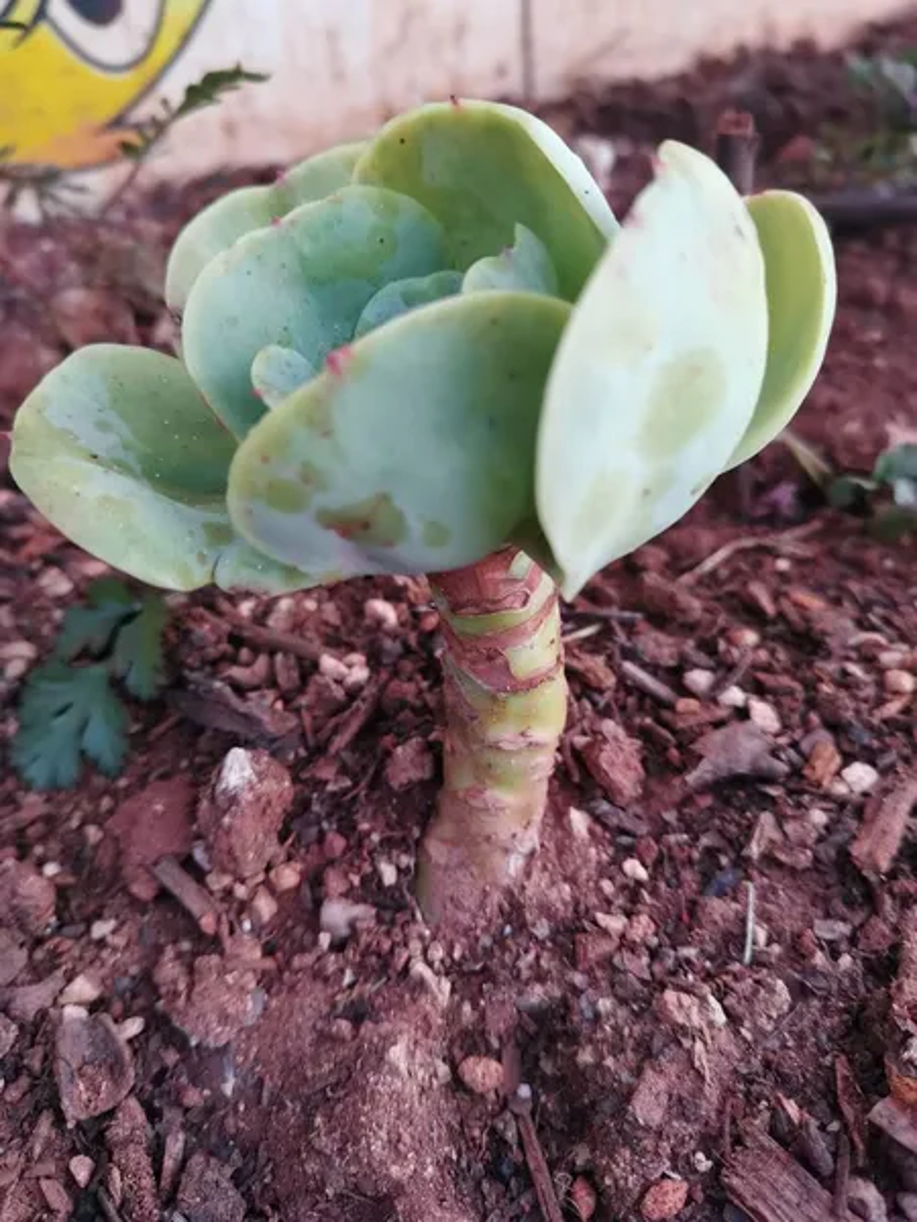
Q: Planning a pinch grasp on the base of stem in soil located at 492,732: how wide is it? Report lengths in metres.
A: Something like 0.020 m.
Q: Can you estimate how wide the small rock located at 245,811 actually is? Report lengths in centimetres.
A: It's about 1.7 cm across.
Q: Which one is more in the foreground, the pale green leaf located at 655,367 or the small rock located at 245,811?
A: The pale green leaf is closer.
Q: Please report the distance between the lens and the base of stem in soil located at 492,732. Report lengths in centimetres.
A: Around 32.1 cm.
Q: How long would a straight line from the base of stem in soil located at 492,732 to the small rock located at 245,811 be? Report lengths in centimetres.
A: Best guess: 6.2 cm.
